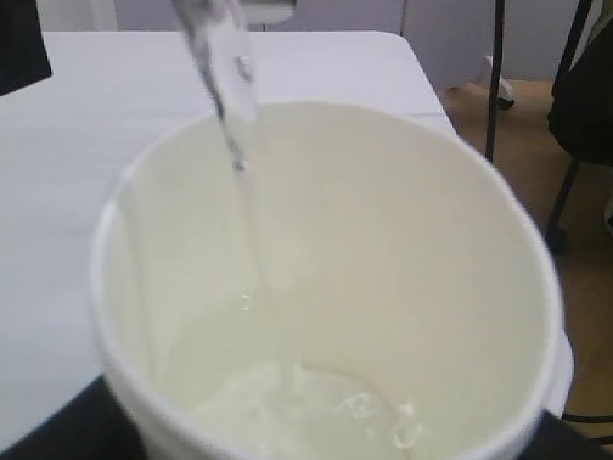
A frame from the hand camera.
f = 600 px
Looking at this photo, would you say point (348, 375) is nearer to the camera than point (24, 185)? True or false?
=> True
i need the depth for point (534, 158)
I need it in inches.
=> Roughly 63 inches
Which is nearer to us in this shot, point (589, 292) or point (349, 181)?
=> Point (349, 181)
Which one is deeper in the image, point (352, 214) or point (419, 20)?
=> Point (419, 20)
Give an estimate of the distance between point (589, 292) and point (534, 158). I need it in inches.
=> Roughly 18 inches
